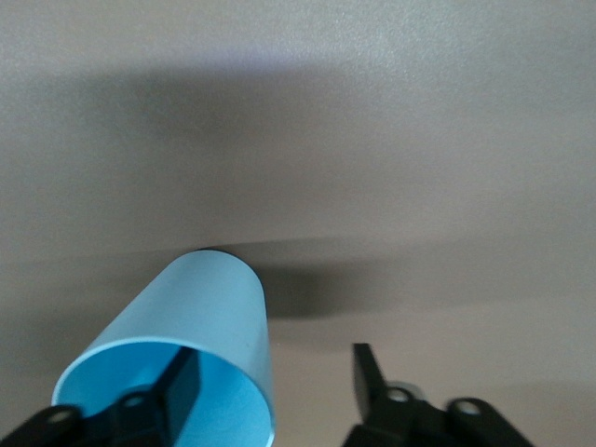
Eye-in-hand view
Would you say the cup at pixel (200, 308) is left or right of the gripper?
left

